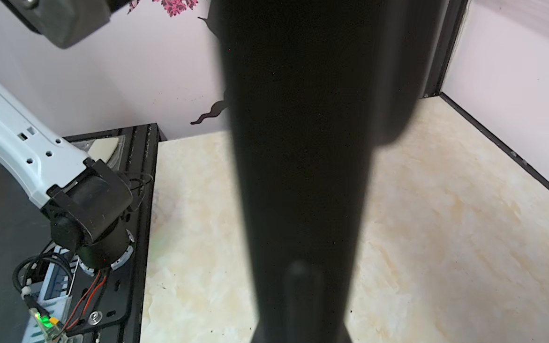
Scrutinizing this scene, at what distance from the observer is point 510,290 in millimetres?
438

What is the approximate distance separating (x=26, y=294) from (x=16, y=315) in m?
0.02

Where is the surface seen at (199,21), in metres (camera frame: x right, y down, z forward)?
(-0.151, -0.284, 0.617)

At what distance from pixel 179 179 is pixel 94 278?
19.6cm

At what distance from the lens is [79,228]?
396 mm

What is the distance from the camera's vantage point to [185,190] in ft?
1.94

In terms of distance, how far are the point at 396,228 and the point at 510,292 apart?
167 mm

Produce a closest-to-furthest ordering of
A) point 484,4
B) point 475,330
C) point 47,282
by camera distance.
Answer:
1. point 475,330
2. point 47,282
3. point 484,4

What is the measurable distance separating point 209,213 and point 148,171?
16.1 centimetres

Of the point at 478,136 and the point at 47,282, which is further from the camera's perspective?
the point at 478,136

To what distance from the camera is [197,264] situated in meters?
0.49

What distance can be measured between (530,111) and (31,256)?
35.93 inches

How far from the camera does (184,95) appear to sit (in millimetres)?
716

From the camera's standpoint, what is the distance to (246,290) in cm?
46.0

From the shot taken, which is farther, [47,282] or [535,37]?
[535,37]

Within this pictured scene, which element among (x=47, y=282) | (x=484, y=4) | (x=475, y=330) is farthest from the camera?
(x=484, y=4)

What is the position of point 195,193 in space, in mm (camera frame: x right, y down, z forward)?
(-139, 32, 586)

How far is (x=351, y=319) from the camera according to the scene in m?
0.43

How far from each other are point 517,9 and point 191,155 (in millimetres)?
725

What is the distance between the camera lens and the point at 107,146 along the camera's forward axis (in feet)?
2.21

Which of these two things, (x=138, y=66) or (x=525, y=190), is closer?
(x=525, y=190)

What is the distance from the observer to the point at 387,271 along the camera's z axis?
0.47 metres

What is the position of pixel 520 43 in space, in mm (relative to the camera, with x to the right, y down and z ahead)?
(508, -246, 585)
